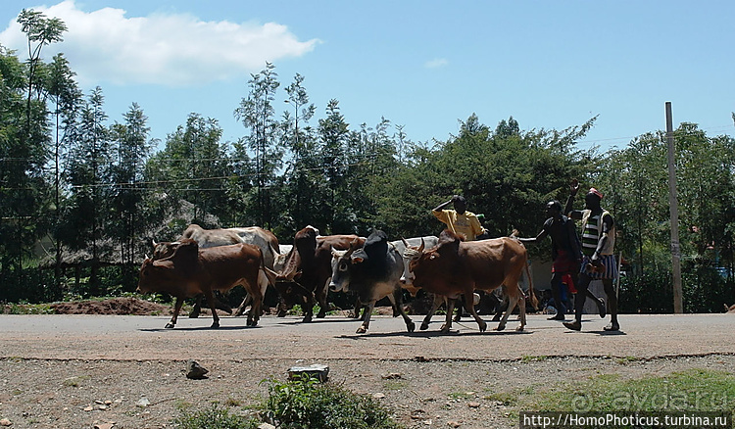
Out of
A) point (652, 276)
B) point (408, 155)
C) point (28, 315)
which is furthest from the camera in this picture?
point (408, 155)

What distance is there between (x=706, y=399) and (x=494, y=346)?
322 centimetres

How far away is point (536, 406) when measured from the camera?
7.84 meters

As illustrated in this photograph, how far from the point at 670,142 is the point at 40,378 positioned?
77.9 ft

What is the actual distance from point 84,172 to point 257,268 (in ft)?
69.7

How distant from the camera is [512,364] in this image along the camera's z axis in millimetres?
9367

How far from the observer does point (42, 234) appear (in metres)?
35.0

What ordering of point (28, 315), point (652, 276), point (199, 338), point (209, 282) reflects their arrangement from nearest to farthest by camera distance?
point (199, 338) < point (209, 282) < point (28, 315) < point (652, 276)

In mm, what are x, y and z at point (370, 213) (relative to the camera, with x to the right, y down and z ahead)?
(144, -62, 36281)

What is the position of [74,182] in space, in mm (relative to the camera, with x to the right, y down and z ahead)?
(-11848, -1290, 34938)

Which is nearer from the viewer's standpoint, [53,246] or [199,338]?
[199,338]

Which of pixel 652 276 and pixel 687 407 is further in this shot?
pixel 652 276

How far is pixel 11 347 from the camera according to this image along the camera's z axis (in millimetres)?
11445

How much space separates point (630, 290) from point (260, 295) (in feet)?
56.9

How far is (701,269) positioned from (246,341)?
79.5ft

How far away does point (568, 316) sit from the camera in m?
18.6

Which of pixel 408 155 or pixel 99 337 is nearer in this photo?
pixel 99 337

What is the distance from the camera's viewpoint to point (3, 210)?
34.0 metres

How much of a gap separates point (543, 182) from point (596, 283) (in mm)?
9591

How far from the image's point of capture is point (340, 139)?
37.1 metres

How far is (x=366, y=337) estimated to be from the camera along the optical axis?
12.3m

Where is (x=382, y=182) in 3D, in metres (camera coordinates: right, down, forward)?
(0.60, -1.27, 34.31)

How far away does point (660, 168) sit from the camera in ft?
115
